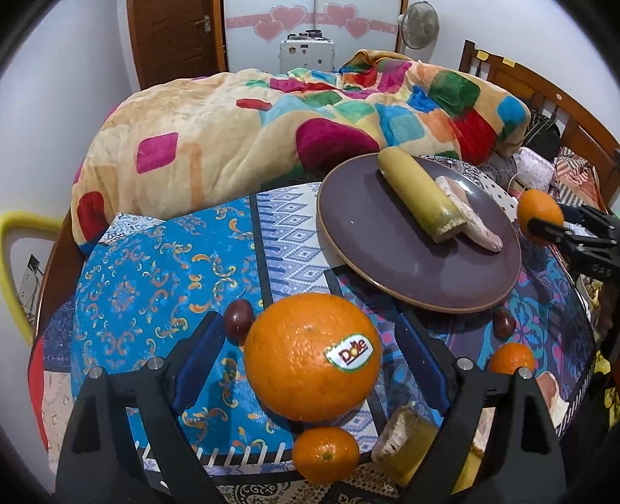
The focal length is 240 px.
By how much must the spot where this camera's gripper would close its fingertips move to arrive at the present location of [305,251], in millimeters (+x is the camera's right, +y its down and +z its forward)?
(-3, -34, 52)

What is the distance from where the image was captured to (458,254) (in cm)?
17.4

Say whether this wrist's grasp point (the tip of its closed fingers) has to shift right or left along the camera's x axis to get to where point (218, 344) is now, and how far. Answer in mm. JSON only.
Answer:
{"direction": "left", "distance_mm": 43}

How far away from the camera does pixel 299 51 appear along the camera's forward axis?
113.5 centimetres

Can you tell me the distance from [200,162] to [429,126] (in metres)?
0.490

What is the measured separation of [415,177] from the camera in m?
0.190

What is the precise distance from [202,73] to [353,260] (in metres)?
2.556

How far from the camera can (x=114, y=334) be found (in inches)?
5.23

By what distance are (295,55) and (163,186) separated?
4.645 ft

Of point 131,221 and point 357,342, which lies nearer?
point 357,342

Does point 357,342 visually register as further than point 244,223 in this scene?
No

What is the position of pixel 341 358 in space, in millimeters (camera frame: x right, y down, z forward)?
(12, 42, 84)

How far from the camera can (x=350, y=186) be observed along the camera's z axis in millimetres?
216

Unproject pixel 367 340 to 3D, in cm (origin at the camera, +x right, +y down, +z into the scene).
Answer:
(2.4, 3.8, 9.3)

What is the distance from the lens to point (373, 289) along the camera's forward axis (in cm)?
15.9

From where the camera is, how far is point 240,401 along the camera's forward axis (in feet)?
0.375

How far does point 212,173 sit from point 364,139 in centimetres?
26.2

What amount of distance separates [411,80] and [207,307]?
811 millimetres

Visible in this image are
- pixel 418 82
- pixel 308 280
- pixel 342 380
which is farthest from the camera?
pixel 418 82

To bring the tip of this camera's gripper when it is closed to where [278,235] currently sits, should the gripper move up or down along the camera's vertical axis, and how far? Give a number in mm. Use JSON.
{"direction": "up", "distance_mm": 46}

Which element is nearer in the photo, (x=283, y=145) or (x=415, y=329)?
(x=415, y=329)

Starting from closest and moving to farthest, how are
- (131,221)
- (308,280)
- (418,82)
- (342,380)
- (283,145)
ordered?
(342,380), (308,280), (131,221), (283,145), (418,82)

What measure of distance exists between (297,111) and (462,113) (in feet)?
1.548

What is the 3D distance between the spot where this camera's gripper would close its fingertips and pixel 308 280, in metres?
0.039

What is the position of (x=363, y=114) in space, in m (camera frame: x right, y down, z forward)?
(0.110, -0.282, 0.432)

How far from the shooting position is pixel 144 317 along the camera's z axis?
14.5 centimetres

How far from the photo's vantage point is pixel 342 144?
0.352 m
